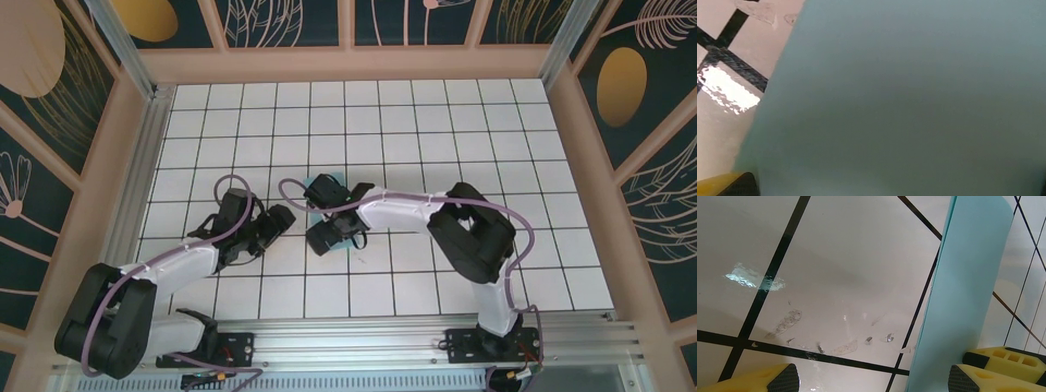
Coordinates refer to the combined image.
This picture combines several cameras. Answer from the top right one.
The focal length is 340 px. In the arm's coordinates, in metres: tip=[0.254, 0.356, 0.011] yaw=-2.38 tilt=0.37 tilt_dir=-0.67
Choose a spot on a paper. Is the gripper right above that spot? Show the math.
Paper: pixel (989, 26)
Where the gripper would land: (902, 185)
Error right in the picture ~ 0.024 m
Error up in the picture ~ 0.044 m
Picture right, in the arm's axes = (cos(yaw), sin(yaw)) = (cos(-2.38), sin(-2.38)) = (-0.724, -0.690)
Picture up, in the arm's axes = (-sin(yaw), cos(yaw)) = (0.690, -0.724)
Move = error right * picture right + error up * picture up = 0.024 * (-0.724, -0.690) + 0.044 * (0.690, -0.724) = (0.013, -0.048) m
New position = tip + move = (0.254, 0.356) + (0.013, -0.048) = (0.267, 0.308) m
Distance to move = sqrt(0.013**2 + (-0.048)**2) = 0.050 m
Lined up (within 0.02 m)? 0.050 >= 0.02, so no
